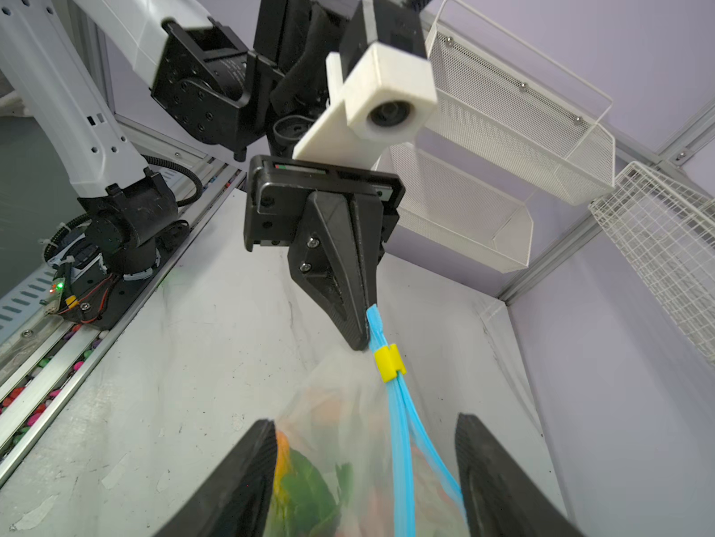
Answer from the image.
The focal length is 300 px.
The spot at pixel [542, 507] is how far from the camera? Approx. 0.061 metres.
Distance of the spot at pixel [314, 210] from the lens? Approx. 0.167 metres.
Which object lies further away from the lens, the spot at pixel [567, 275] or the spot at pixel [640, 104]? The spot at pixel [567, 275].
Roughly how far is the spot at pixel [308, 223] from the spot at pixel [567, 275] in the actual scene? Approx. 0.710 metres.
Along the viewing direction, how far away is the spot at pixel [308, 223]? Approx. 0.176 metres.
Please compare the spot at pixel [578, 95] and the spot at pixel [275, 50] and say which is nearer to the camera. The spot at pixel [275, 50].
